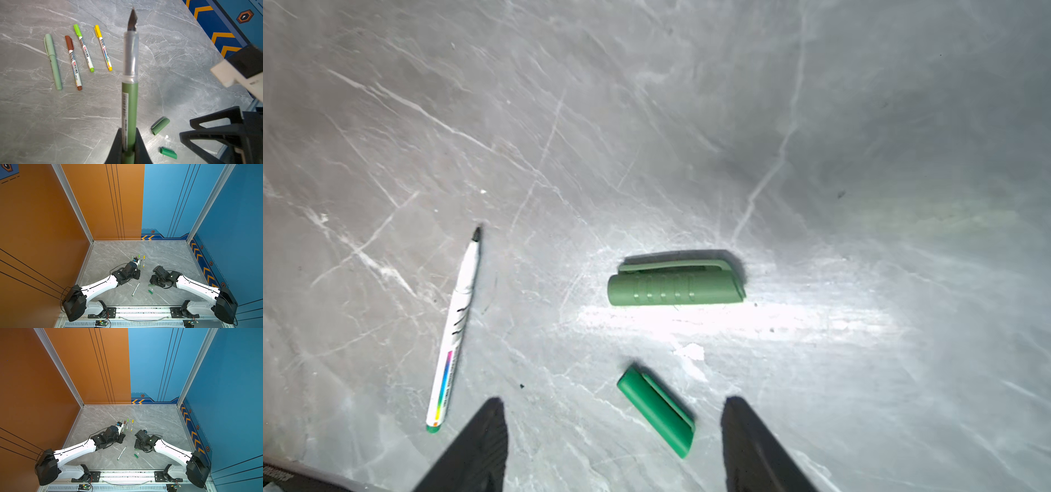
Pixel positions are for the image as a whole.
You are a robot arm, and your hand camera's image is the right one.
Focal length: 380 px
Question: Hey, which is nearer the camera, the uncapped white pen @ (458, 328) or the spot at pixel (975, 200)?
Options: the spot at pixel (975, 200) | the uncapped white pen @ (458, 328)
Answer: the spot at pixel (975, 200)

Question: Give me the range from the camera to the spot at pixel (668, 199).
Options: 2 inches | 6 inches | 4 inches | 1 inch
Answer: 6 inches

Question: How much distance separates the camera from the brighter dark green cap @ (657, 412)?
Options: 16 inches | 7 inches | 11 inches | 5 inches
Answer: 7 inches

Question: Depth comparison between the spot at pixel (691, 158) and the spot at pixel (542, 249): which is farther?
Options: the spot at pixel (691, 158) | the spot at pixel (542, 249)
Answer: the spot at pixel (542, 249)

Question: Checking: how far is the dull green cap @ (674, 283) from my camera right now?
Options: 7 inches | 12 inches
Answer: 7 inches

